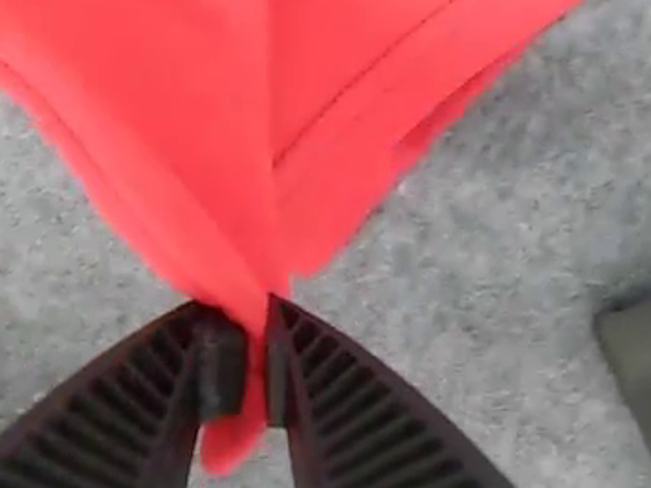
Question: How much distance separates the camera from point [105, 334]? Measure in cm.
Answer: 24.1 centimeters

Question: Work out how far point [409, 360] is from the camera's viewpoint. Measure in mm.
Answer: 252 millimeters

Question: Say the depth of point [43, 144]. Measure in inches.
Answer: 8.5 inches

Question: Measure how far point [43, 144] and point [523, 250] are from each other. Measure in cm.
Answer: 13.6 centimeters

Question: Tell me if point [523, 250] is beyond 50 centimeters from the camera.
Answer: no

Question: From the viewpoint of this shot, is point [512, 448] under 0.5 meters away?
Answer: yes

